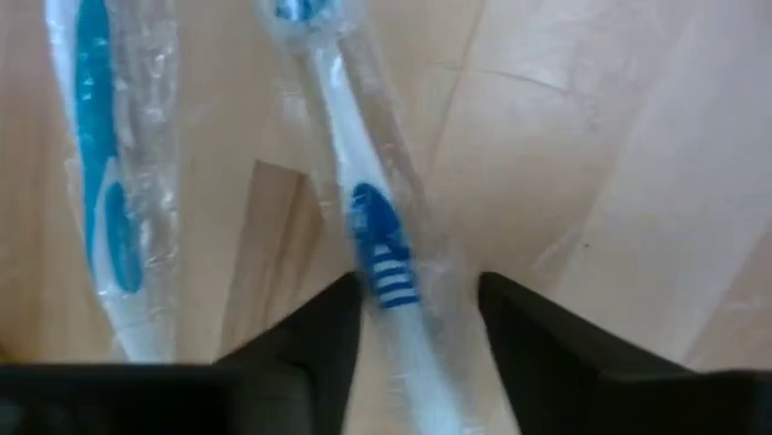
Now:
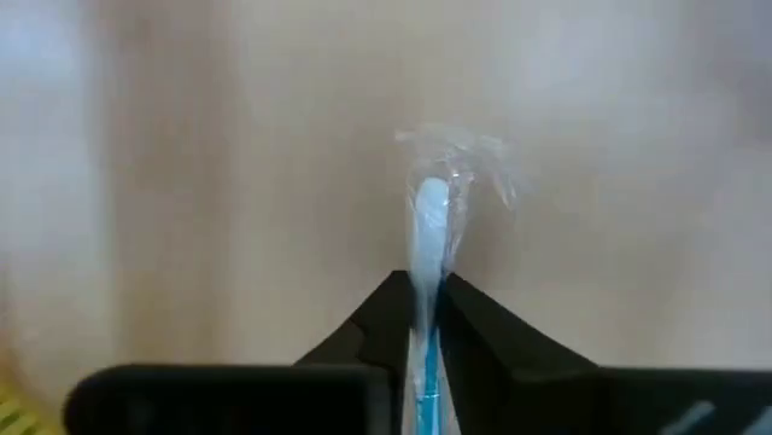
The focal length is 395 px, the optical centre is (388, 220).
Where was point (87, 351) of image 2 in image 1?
out of view
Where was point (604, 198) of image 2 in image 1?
out of view
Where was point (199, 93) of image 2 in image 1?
out of view
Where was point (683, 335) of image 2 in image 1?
[613, 159]
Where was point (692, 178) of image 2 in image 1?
out of view
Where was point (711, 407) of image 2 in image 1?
on the gripper
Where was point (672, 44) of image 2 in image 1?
out of view
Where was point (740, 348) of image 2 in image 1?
[672, 188]
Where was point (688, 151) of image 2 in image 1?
out of view
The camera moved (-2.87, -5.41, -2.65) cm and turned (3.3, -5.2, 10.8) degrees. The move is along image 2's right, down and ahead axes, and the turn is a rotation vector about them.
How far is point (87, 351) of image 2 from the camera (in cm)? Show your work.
In image 1: out of view, so can't triangulate
Depth ≈ 13.5 cm
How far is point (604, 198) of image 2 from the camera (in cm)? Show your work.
In image 1: out of view, so can't triangulate
Depth ≈ 10.7 cm
